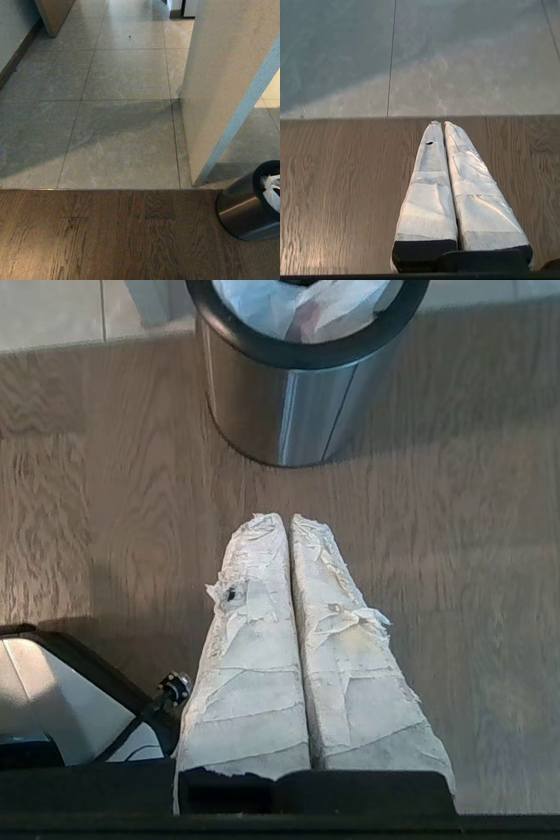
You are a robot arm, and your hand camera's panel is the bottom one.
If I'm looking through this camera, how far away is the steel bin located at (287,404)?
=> 19in
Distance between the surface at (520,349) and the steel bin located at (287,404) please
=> 19in
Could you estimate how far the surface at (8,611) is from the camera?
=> 28in
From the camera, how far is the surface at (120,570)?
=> 29in
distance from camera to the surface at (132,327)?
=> 30in
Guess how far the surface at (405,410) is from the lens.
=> 30in
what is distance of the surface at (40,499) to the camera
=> 29in
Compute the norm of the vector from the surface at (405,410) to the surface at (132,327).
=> 17in
